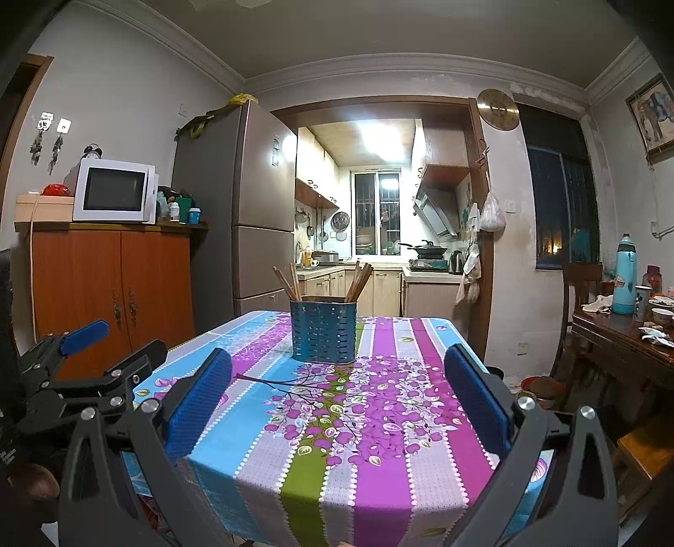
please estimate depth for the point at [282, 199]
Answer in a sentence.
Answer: The camera is separated from the point at [282, 199] by 146.8 centimetres.
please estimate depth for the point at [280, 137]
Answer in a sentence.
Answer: The camera is separated from the point at [280, 137] by 137.4 centimetres.
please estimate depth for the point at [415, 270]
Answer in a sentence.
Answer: The camera is separated from the point at [415, 270] by 241.8 centimetres.
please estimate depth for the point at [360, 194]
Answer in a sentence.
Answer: The camera is separated from the point at [360, 194] by 387.5 centimetres.
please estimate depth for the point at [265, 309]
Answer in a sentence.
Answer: The camera is separated from the point at [265, 309] by 133.5 centimetres.
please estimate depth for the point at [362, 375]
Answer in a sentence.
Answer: The camera is separated from the point at [362, 375] by 49.1 centimetres.
